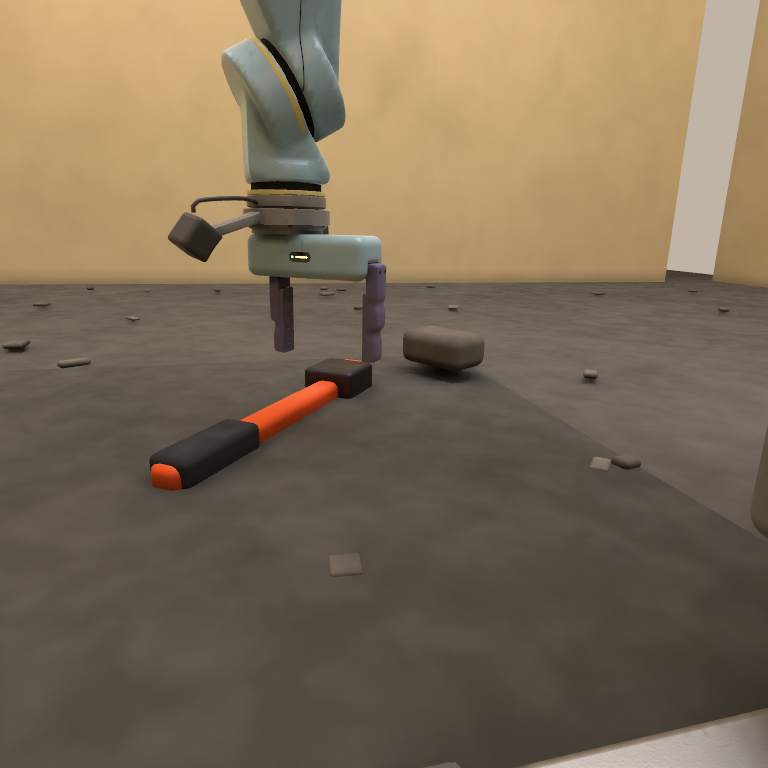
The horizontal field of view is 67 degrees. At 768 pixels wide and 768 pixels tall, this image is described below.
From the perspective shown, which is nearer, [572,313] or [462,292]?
[572,313]

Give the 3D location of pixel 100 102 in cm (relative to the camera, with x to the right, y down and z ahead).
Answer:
(-75.2, -74.6, 153.1)

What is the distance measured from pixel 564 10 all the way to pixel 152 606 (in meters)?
2.066

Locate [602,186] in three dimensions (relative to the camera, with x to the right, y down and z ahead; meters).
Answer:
(0.741, -0.670, 1.959)

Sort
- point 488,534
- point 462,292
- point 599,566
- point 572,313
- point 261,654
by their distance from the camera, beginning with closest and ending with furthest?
point 261,654 → point 599,566 → point 488,534 → point 572,313 → point 462,292

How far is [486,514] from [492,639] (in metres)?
0.115

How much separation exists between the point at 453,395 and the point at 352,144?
133.3 centimetres

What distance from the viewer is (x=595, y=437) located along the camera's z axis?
0.522m

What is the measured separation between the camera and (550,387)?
682 millimetres

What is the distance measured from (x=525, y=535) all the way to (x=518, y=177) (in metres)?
1.752

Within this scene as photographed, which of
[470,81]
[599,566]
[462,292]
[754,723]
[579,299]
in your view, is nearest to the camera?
[754,723]

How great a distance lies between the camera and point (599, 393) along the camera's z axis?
66.2 cm

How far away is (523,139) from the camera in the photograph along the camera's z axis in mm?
1847

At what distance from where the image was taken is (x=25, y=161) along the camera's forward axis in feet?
4.997

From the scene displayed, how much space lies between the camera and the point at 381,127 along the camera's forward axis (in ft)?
5.668

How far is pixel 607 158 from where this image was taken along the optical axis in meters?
1.937

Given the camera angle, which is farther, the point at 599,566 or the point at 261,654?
the point at 599,566

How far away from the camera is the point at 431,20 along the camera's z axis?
5.527 feet

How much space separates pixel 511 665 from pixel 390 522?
4.96 inches

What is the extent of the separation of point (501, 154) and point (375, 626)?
1832mm

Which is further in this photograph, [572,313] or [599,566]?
[572,313]

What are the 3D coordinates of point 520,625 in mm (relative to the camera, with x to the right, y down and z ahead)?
(62, 109, 261)

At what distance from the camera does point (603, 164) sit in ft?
6.361
